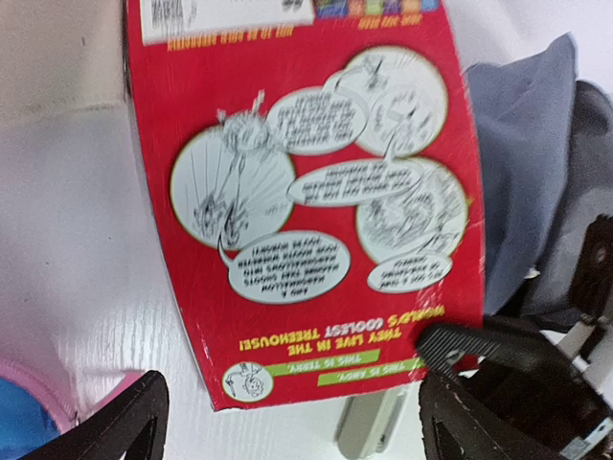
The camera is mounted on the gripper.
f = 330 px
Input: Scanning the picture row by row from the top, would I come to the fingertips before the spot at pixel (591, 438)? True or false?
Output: true
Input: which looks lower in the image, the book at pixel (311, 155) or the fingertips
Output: the fingertips
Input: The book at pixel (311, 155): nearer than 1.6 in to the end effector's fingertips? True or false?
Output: false
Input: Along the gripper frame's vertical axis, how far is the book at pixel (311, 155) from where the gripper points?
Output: up 2.4 in
